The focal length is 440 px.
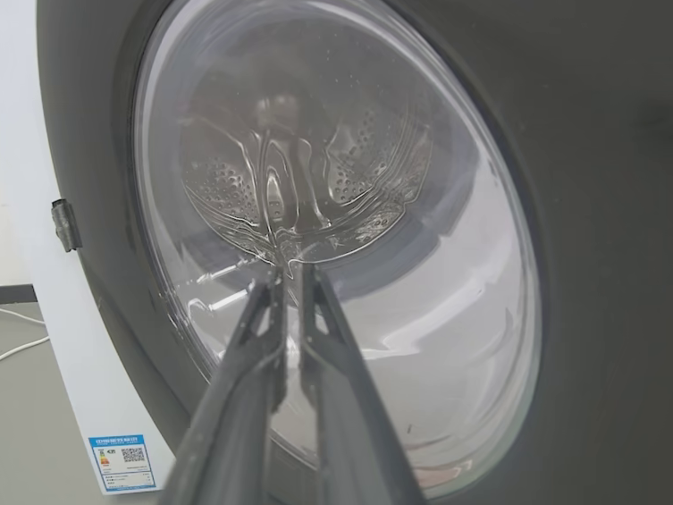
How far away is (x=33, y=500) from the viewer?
1.967ft

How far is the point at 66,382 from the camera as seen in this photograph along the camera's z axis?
0.486 metres

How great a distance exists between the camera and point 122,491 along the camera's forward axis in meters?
0.585

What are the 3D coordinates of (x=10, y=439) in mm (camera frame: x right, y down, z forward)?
(-553, 319, 692)

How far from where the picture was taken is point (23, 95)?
34.9cm

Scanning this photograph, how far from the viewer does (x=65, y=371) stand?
48.0 cm

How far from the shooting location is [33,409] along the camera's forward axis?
0.748 metres

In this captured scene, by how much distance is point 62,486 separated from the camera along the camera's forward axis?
0.621m

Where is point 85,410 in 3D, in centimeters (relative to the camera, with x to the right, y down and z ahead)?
(-30.6, 19.3, 51.0)

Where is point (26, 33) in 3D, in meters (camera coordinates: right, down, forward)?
(-0.251, -0.178, 0.329)

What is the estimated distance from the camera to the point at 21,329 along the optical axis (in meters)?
0.951

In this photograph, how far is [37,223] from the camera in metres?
0.398
